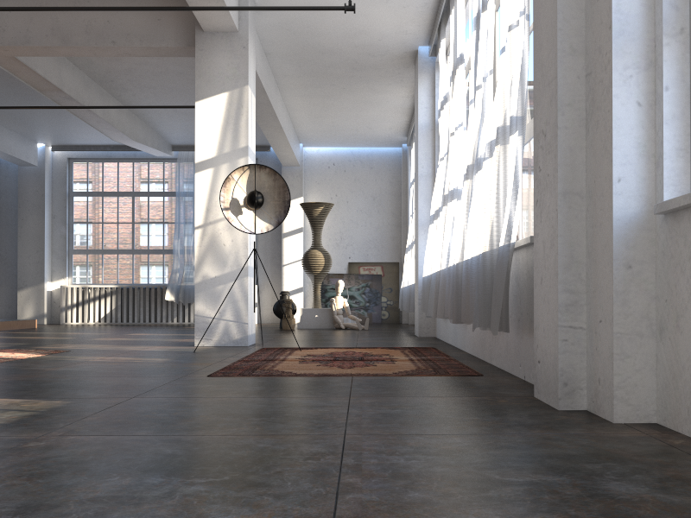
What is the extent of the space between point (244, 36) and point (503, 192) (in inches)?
190

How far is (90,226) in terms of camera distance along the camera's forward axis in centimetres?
1752

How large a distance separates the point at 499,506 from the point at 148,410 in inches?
81.7

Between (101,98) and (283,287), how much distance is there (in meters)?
5.98

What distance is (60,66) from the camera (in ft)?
36.1

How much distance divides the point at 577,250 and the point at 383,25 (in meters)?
7.02

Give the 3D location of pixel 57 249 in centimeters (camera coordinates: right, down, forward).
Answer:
(-649, -19, 1752)

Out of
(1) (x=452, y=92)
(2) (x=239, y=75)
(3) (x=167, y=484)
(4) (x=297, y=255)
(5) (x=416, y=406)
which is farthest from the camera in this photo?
(4) (x=297, y=255)

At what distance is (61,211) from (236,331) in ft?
35.1

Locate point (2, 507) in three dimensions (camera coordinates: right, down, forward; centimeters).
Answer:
(-81, 59, 182)

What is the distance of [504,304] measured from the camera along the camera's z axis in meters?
4.66

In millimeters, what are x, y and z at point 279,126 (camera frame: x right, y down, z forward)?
(-1120, -2245, 13154)

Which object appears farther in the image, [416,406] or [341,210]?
[341,210]

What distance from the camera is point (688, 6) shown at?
118 inches

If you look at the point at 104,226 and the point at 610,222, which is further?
the point at 104,226

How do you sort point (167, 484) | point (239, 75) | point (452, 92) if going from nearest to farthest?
point (167, 484) → point (452, 92) → point (239, 75)

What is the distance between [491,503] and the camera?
1.80 metres

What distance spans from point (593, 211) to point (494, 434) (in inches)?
44.8

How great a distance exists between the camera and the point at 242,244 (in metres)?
8.48

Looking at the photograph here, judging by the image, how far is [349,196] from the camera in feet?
57.3

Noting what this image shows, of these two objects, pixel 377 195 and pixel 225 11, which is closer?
pixel 225 11

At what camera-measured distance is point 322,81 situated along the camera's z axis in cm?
1224

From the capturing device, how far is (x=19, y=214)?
1724 cm
